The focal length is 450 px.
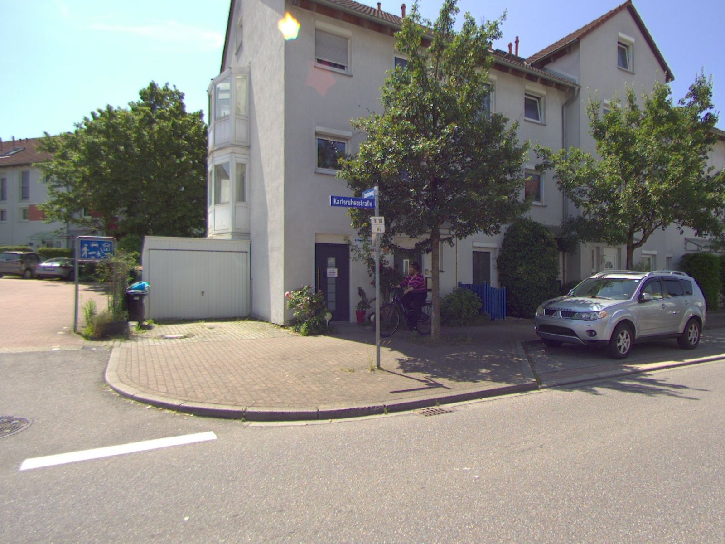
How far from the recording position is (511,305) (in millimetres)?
14286

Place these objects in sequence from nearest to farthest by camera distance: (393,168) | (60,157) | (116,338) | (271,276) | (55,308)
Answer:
(393,168)
(116,338)
(271,276)
(55,308)
(60,157)

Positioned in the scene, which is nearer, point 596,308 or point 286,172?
point 596,308

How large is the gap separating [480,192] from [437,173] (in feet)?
3.48

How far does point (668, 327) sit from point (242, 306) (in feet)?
38.9

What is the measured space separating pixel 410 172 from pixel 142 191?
19.4 metres

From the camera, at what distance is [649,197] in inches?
436

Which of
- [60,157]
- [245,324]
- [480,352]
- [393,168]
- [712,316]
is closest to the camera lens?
[393,168]

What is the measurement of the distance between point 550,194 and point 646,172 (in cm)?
506

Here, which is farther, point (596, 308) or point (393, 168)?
point (596, 308)

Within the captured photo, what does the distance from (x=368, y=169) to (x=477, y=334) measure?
14.6 ft

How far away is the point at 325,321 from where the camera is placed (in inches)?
427

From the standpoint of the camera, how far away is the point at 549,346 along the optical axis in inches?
366

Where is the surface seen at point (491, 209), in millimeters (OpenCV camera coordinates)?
(2421, -1125, 8231)

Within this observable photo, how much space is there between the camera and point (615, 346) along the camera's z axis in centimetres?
829

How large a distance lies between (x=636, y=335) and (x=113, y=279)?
37.4 ft

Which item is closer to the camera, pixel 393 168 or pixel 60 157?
pixel 393 168

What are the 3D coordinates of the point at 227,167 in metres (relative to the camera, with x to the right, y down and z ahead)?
(-4.33, -3.25, 14.74)

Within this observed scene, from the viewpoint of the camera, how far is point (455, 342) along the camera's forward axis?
8925 millimetres

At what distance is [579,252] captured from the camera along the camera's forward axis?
16011mm

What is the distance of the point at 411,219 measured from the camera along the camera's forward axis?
27.6ft

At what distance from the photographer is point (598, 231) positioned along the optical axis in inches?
485

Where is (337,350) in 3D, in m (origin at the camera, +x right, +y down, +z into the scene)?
(-0.44, 1.36, 8.12)
